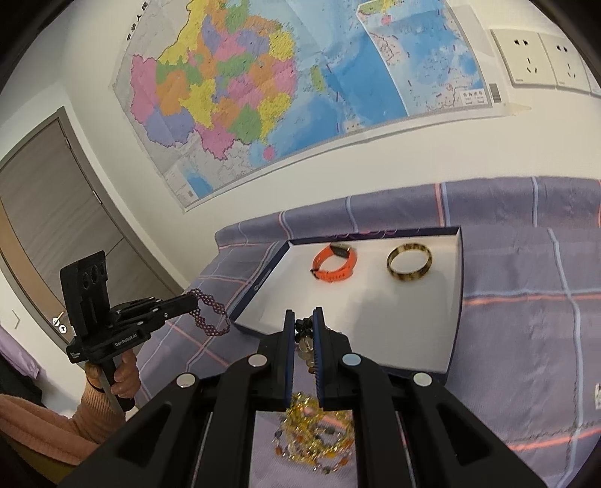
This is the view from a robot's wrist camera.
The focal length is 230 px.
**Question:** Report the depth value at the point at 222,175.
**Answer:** 21.2 inches

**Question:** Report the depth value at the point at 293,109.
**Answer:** 13.1 inches

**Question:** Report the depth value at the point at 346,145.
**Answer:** 13.5 inches

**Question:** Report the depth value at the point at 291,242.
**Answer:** 16.8 inches

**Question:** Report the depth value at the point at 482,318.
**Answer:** 6.7 inches

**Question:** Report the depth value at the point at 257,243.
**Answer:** 22.4 inches

